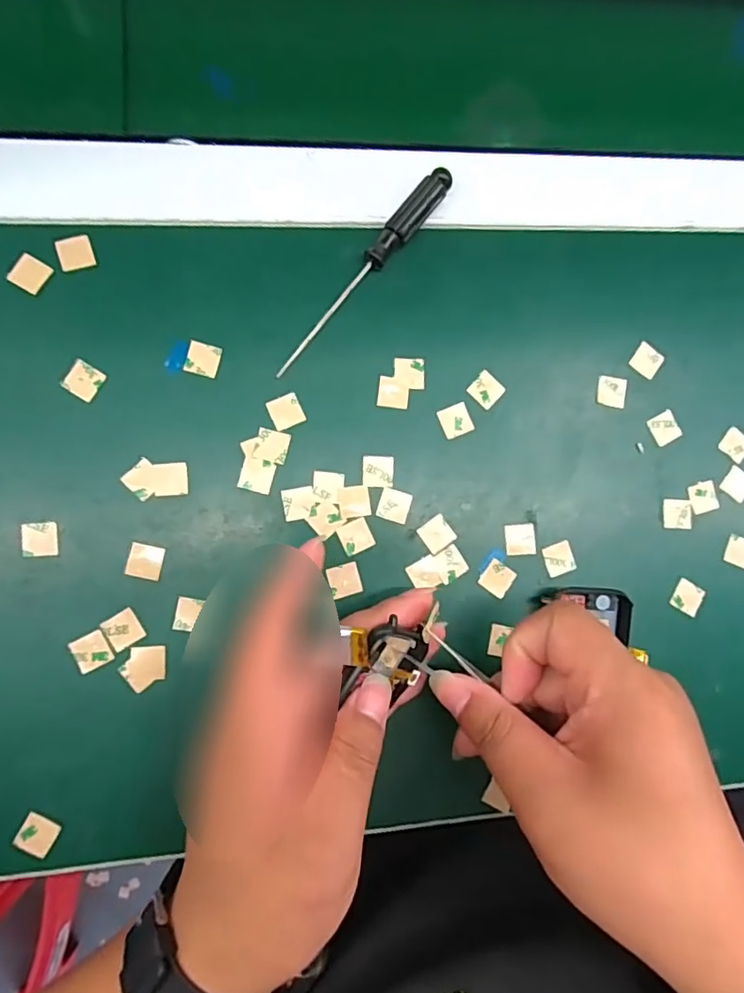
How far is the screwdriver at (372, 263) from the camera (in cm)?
28.1
